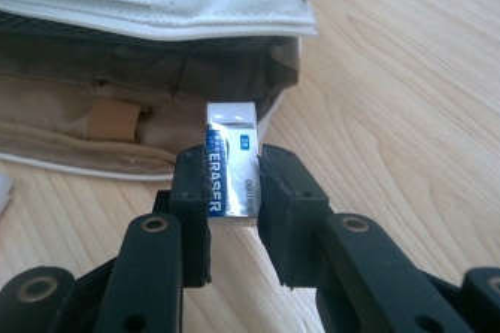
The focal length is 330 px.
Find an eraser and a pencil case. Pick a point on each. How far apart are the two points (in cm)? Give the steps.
Eraser: at (233, 166), depth ≈ 9.3 cm
Pencil case: at (75, 124), depth ≈ 17.1 cm
Gap in the image plane ≈ 7.9 cm
Depth gap = 17.1 − 9.3 = 7.8 cm
Straight-line distance = √(gap in the image plane² + depth gap²) = √(7.9² + 7.8²) = 11.1 cm
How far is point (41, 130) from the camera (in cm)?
17.0
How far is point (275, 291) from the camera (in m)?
0.130
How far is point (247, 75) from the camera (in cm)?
16.9
